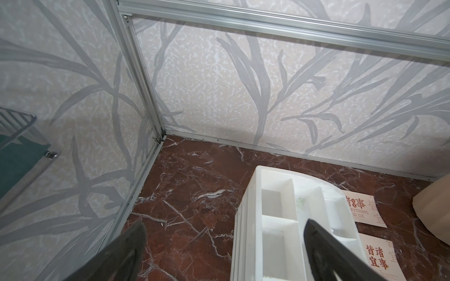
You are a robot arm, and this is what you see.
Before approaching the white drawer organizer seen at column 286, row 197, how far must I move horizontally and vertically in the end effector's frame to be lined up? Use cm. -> Right 10.5 cm, then down 11.2 cm.
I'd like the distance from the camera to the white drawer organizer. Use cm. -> Around 26.4 cm.
